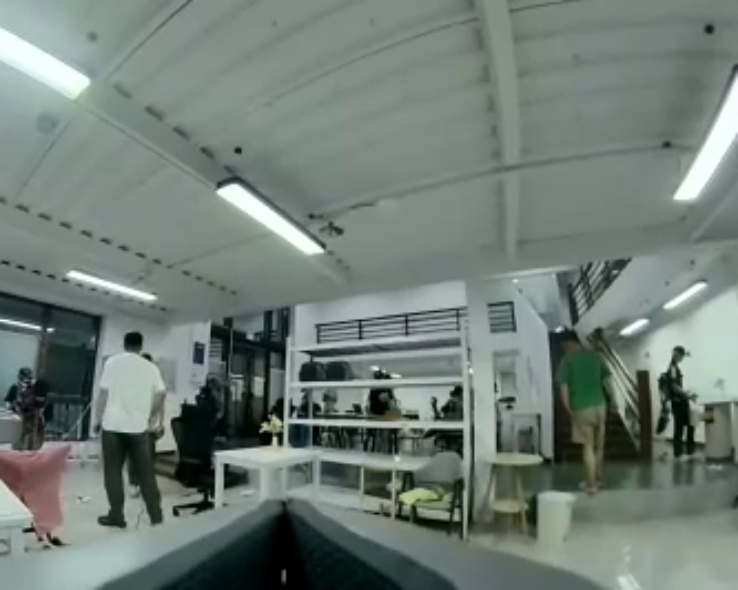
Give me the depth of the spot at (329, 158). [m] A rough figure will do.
2.3 metres.

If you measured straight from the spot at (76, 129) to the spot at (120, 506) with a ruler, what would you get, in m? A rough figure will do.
2.9 metres.

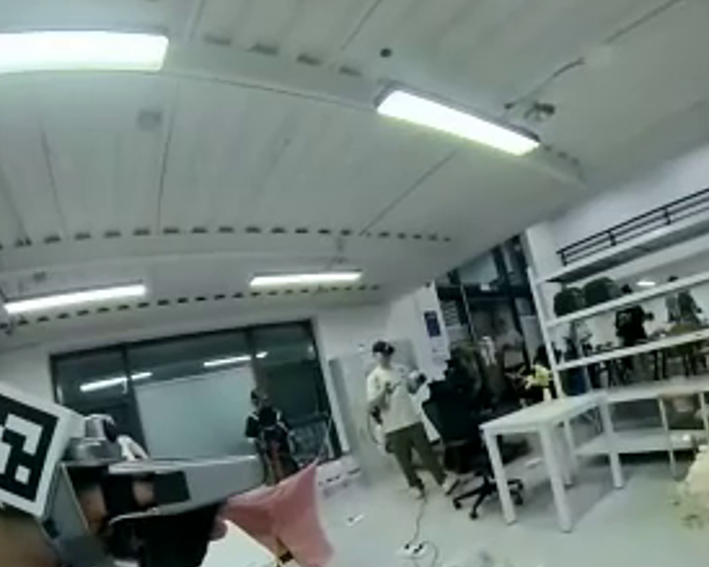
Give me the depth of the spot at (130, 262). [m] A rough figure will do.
3.4 metres.

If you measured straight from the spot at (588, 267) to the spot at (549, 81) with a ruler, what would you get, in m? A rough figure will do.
1.6 metres.

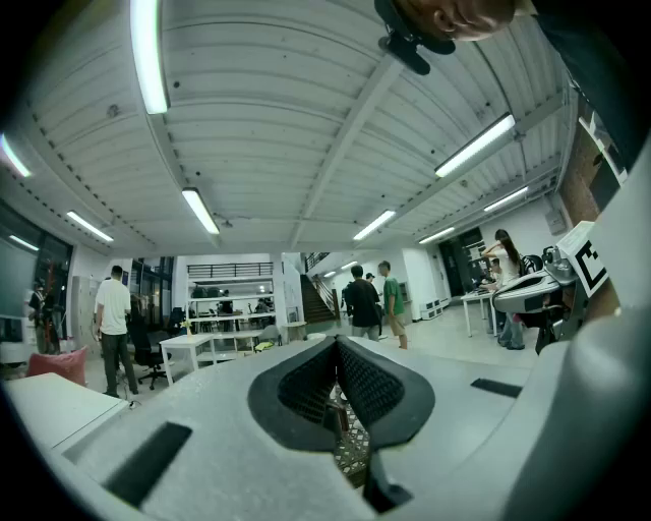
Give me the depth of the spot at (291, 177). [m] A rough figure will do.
2.0 metres.

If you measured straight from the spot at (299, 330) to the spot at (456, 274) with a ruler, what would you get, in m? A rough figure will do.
6.2 metres.

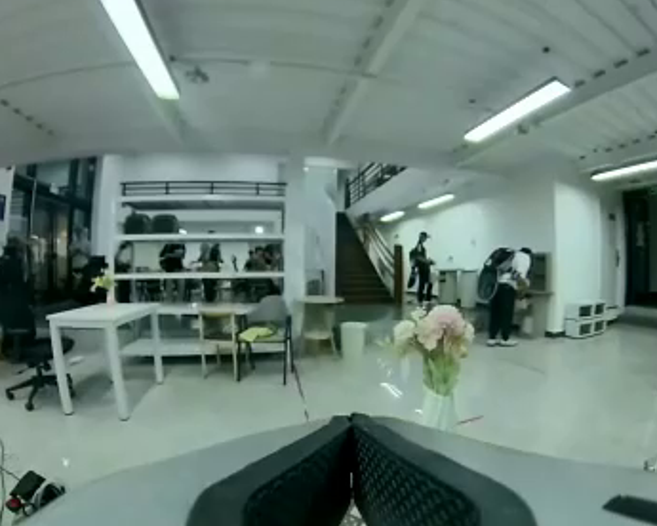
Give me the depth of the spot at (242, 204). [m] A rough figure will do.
3.3 metres.

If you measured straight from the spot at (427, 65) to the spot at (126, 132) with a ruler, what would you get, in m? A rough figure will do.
3.5 metres.

